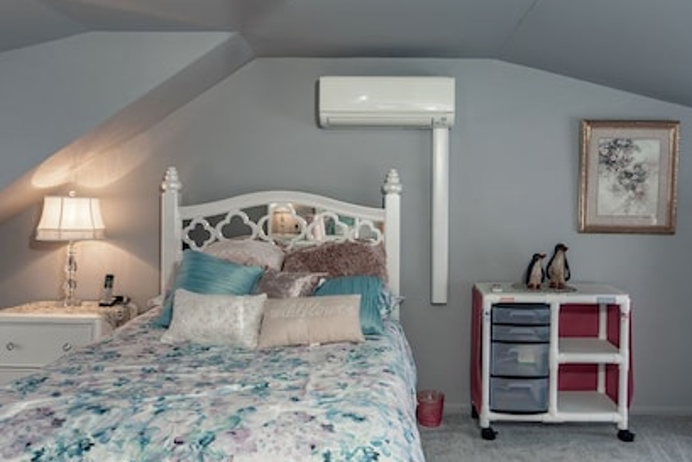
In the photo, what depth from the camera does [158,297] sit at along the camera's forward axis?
11.3ft

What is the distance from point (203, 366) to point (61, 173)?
1.92 m

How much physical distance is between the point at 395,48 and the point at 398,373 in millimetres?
1957

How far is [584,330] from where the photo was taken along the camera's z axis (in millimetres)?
3477

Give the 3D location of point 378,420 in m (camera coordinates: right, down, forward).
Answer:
(0.09, 0.53, 1.64)

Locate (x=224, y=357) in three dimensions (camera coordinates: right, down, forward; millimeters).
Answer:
(-471, 495, 2331)

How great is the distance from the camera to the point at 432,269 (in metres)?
3.50

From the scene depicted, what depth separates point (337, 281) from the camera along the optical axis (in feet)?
9.47

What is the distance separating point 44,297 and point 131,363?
1.82m

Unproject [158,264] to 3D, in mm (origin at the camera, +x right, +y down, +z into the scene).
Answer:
(-1147, 204, 3674)

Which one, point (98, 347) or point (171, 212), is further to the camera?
point (171, 212)

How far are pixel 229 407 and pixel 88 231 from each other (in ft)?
6.77

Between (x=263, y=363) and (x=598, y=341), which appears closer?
(x=263, y=363)

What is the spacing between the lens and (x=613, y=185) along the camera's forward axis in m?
3.37

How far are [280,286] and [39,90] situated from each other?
161 centimetres

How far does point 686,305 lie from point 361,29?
2.53 meters

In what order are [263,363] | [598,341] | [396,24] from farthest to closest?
[598,341], [396,24], [263,363]

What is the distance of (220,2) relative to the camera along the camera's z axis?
2588mm

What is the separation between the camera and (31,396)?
183 cm

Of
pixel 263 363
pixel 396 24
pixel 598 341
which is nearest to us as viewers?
pixel 263 363

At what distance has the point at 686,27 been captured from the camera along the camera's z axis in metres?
2.29

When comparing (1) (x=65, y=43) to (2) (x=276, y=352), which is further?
(1) (x=65, y=43)

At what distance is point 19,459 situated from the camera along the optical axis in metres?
1.56
